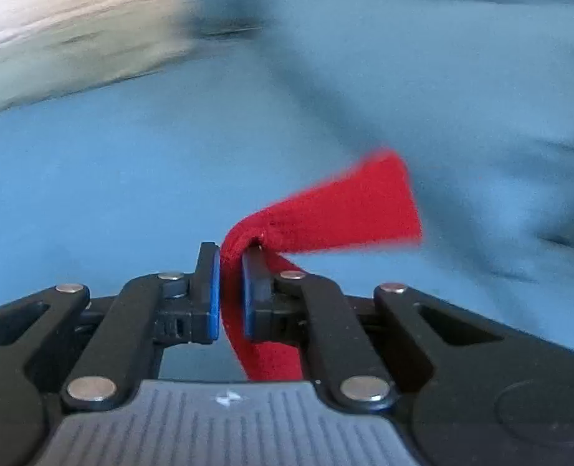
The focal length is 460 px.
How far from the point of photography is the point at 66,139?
26.94 inches

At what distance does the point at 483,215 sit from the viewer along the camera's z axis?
0.337 metres

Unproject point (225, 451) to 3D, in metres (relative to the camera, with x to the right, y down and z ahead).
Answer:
(-0.007, 0.027, 0.052)

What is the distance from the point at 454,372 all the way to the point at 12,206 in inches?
23.29

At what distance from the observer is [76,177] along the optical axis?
0.569 m

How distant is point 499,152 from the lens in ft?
1.008

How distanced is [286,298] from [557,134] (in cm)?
26.5

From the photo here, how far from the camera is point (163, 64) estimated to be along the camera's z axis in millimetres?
925

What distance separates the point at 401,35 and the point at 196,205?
283 mm

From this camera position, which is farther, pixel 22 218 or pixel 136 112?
pixel 136 112

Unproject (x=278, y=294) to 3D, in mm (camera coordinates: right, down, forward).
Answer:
(-2, 14, 103)

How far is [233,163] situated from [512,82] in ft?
1.110

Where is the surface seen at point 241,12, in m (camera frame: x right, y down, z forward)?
(-0.107, -0.551, 1.063)

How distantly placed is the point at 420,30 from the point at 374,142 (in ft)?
0.483

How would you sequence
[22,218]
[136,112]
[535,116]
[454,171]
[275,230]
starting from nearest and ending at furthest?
[275,230] < [535,116] < [454,171] < [22,218] < [136,112]

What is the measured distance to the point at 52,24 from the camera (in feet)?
3.656

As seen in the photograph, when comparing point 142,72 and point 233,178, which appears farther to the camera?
point 142,72

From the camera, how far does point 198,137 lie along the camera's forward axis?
2.048ft

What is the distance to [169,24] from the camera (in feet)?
3.017

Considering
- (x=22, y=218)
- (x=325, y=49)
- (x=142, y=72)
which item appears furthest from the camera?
(x=142, y=72)

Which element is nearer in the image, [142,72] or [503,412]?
[503,412]

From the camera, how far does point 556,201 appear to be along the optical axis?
28.0 cm

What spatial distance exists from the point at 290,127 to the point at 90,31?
0.646 metres
